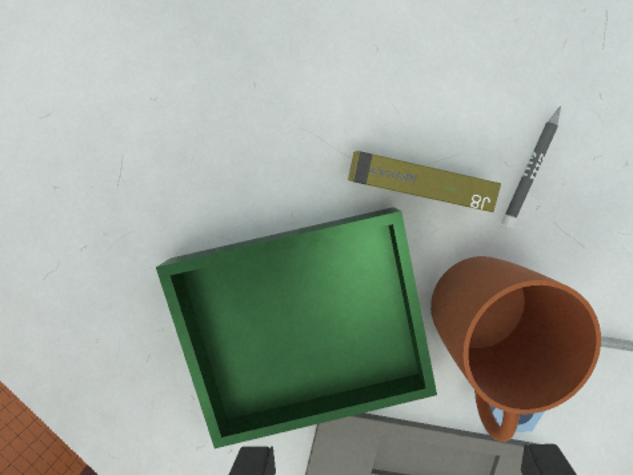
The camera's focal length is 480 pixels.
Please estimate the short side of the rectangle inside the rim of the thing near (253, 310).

13 centimetres

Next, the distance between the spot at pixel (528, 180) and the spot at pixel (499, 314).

10 centimetres

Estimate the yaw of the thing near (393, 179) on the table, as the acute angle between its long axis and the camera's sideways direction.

11°

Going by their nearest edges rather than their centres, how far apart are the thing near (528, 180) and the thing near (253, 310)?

8 centimetres

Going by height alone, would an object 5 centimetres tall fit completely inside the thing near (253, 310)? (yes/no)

no

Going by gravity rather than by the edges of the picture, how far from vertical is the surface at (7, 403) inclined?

0°

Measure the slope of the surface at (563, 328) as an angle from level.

89°

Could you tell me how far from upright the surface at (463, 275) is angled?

3°

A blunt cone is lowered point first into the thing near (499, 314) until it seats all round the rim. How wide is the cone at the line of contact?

8 centimetres

